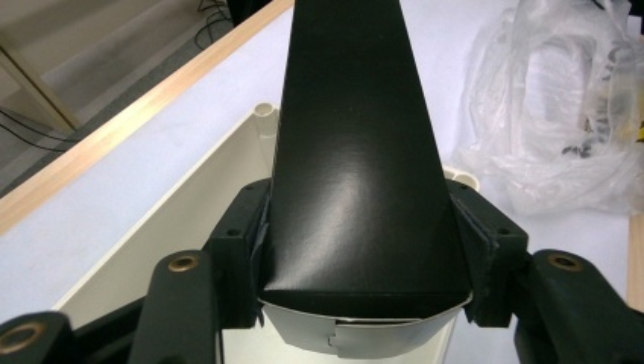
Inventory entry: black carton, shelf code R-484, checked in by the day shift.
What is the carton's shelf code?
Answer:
R-484
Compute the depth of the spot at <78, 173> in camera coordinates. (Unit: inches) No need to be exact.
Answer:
14
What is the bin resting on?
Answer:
The bin is on the table.
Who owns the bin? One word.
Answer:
Unknown
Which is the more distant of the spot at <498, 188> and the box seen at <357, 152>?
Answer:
spot at <498, 188>
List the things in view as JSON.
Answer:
["black box", "gripper", "off-white bin", "clear plastic bag", "table", "cables"]
